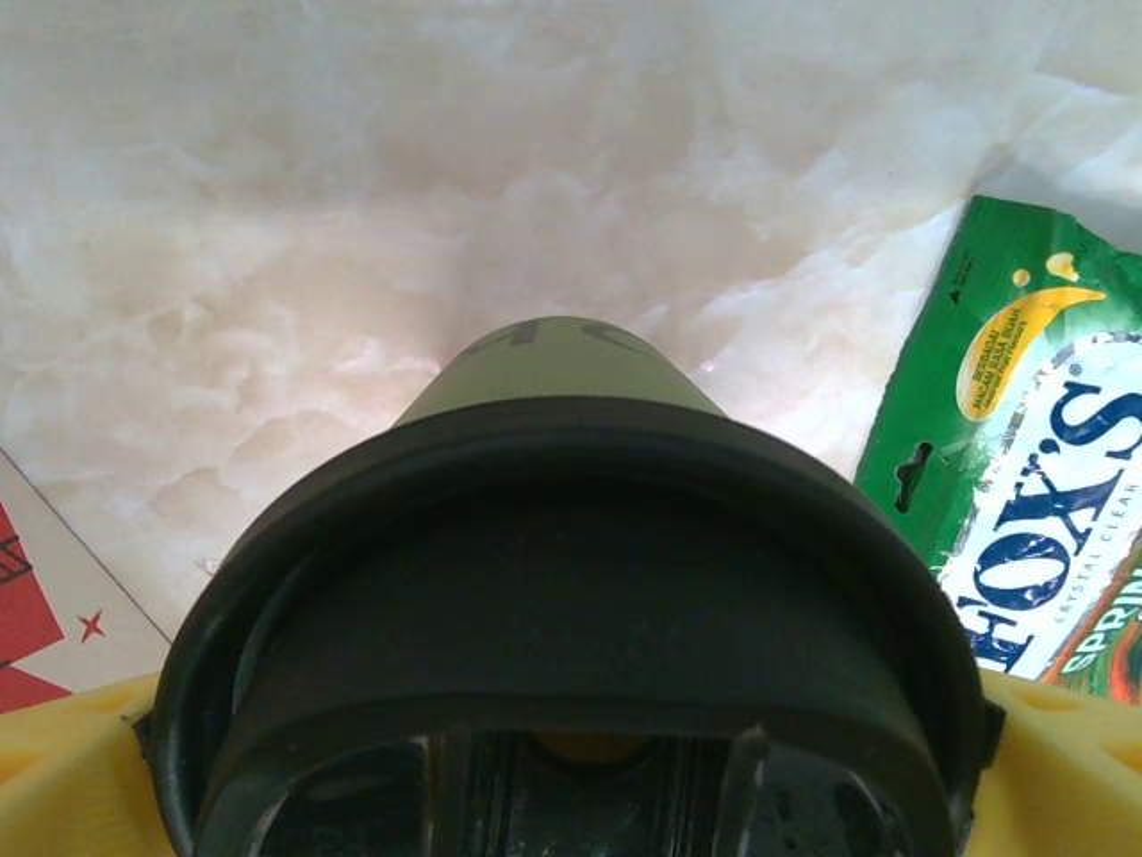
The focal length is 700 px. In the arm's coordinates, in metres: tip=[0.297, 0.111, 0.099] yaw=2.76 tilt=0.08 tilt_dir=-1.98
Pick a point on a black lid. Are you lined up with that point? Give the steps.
Black lid: at (573, 538)
Going straight down, the gripper lands at: (571, 444)
Gap right in the image ≈ -0.001 m
Gap up in the image ≈ 0.035 m, ignoring height (the point only appears below the landing spot because of the viewpoint)
Image right, in the arm's axes = (cos(yaw), sin(yaw)) = (cos(2.76), sin(2.76)) = (-0.928, 0.372)
Image up, in the arm's axes = (-sin(yaw), cos(yaw)) = (-0.372, -0.928)
Move = gap right × image right + gap up × image up = -0.001 × (-0.928, 0.372) + 0.035 × (-0.372, -0.928) = (-0.012, -0.033) m
Target = tip + move = (0.297, 0.111) + (-0.012, -0.033) = (0.285, 0.078) m
Distance to move = √((-0.012)² + (-0.033)²) = 0.035 m
Lined up (within 0.02 m)? 0.035 ≥ 0.02, so no
